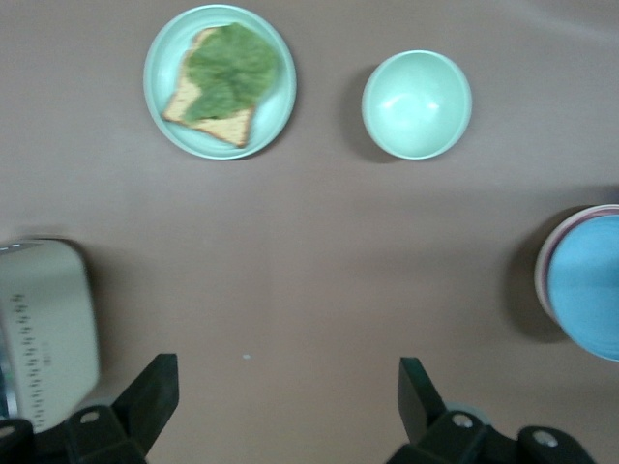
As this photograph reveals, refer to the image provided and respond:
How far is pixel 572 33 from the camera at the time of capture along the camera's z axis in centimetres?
50.8

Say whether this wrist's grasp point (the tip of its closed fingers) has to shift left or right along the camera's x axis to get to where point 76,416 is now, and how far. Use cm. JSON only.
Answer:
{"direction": "left", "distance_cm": 5.7}

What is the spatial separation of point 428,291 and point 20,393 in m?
0.535

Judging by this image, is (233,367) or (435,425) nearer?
(435,425)

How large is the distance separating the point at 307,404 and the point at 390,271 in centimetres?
25.3

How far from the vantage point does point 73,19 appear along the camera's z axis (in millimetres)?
504

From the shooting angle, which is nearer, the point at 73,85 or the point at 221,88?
the point at 221,88

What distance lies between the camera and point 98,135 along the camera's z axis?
529 millimetres

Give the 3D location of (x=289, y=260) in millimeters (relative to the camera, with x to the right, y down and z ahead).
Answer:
(-34, 36, 558)

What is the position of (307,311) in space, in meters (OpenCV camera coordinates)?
(-0.008, 0.115, 0.571)

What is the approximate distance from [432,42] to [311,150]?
0.725ft

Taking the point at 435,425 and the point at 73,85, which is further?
the point at 73,85

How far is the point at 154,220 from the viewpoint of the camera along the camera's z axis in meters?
0.549

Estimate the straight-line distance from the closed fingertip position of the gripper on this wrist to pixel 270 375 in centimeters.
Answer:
45.6

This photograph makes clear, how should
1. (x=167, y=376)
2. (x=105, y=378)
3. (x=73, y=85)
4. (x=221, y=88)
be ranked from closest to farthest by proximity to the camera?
(x=167, y=376) → (x=221, y=88) → (x=73, y=85) → (x=105, y=378)

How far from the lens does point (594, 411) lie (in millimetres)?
600

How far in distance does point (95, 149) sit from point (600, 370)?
0.839m

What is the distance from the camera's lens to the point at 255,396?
59.5cm

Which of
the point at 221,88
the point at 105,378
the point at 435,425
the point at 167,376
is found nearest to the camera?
the point at 435,425

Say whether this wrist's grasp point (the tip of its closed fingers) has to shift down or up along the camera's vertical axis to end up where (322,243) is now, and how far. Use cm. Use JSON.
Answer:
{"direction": "up", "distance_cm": 5.2}

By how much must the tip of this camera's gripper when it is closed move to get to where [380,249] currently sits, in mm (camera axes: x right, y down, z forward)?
(111, -42, 392)

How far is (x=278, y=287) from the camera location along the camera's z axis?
0.565 m

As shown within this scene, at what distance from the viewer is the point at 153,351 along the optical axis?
582 mm

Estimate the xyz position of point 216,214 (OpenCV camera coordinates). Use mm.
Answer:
(-141, -32, 547)

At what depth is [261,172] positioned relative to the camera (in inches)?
21.18

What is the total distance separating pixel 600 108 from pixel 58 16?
0.758 m

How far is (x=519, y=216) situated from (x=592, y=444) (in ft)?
1.323
